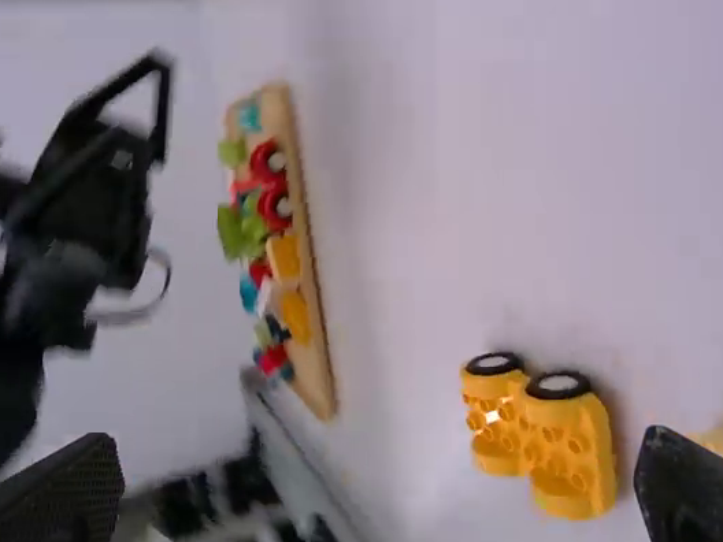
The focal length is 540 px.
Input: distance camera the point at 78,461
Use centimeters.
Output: Roughly 8.4 cm.
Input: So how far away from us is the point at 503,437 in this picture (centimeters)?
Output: Roughly 27.4 cm.
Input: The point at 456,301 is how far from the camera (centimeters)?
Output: Roughly 33.4 cm.
